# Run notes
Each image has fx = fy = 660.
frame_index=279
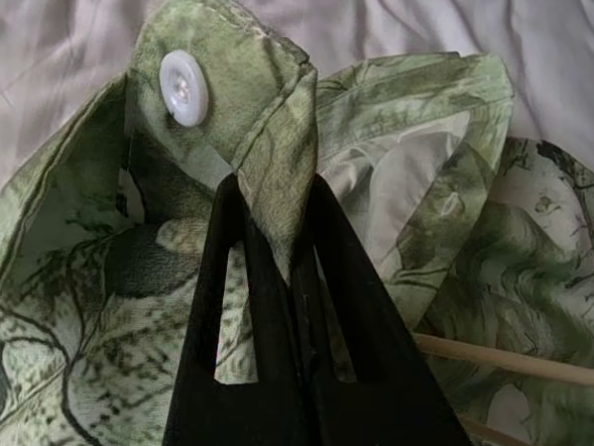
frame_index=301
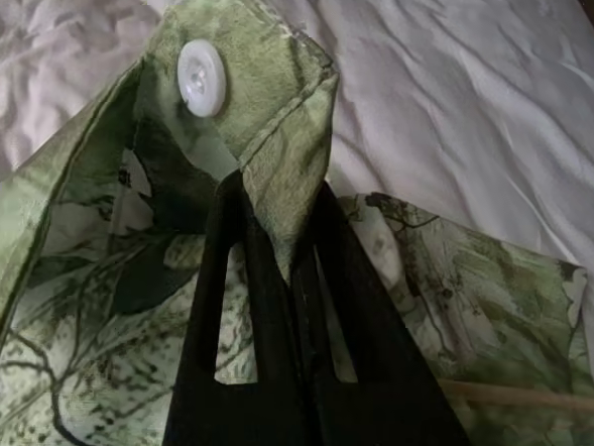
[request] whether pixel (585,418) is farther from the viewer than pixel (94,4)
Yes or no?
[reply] No.
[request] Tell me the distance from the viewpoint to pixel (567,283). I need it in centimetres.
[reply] 49 centimeters.
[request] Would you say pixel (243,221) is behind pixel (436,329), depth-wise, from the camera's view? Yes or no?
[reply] No.
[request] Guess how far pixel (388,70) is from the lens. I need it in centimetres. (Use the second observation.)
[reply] 56 centimeters.
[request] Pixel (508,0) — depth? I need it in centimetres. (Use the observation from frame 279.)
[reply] 49 centimeters.
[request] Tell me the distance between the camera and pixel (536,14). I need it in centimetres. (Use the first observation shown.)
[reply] 50 centimeters.
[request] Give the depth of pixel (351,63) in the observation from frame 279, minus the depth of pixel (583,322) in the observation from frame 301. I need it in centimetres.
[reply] -7 centimeters.
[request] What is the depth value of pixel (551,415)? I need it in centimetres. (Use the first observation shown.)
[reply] 36 centimeters.
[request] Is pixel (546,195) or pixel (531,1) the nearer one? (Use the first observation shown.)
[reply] Pixel (546,195).
